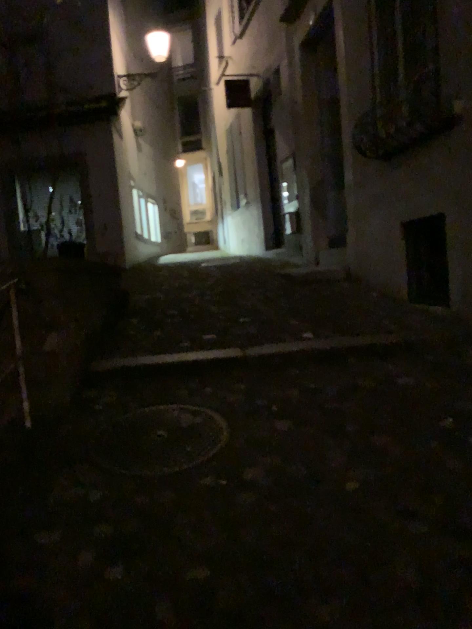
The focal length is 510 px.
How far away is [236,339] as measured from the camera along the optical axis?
3910mm

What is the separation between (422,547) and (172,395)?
1664mm

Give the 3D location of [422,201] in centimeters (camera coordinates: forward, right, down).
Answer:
(426, 156, -88)

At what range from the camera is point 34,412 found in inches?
109

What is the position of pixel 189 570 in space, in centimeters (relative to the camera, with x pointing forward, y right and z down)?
(170, -15, 87)

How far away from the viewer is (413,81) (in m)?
3.80

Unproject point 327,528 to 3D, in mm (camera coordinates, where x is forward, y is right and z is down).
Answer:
(1884, 338, 811)

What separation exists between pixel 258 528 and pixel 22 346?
1705mm

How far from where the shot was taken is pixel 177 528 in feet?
6.24

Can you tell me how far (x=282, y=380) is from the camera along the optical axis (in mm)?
3182

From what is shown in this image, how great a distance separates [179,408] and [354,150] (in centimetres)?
314

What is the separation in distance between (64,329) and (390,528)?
2.03 m

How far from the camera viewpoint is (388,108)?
154 inches

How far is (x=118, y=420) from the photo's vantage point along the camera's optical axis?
2.79 meters

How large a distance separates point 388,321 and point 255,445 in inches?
81.0

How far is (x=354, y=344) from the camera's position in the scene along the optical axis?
3.65 m

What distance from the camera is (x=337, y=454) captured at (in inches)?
93.3
